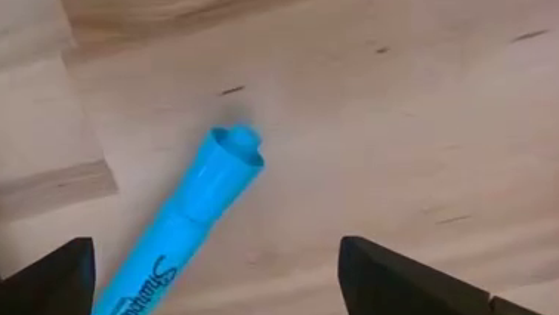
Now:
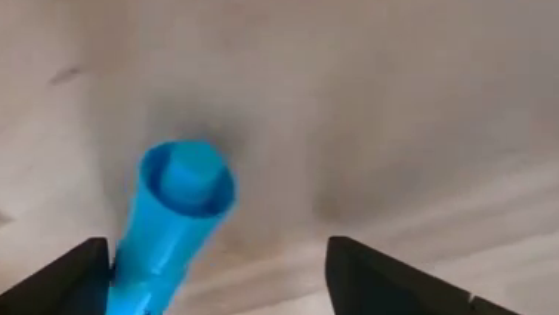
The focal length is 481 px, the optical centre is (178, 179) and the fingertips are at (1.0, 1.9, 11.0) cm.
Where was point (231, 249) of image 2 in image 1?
[259, 261]
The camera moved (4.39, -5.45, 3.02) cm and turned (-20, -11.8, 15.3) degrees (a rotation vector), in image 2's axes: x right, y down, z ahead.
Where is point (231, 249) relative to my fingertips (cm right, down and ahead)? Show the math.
Same point in image 1: (259, 261)
Lens distortion: small
Corrected for the turn = (259, 261) rotated by (20, 11.8, -15.3) degrees = (365, 52)
Disparity in y = 52 - 249 = -197 px
Pixels from centre = 52 - 179 = -127 px
Depth = (focal length * move down - pixels from centre * move ahead) / disparity = (481 * (-5.45) - (-127) * 3.02) / (-197) = (-2621.45 - (-383.54)) / (-197) = -2237.91 / (-197) = 11.4 cm
Right of the camera = (x - centre x) * depth / focal length = (231 - 178) * 11.4 / 481 = 1.3 cm
Down from the camera = (y - centre y) * depth / focal length = (249 - 179) * 11.4 / 481 = 1.7 cm
From the fingertips = (right, down, depth) - fingertips = (1.3, 1.7, 11.4) - (1.0, 1.9, 11.0) = (0.3, -0.2, 0.4) cm
Is that point where the fingertips would close? maybe
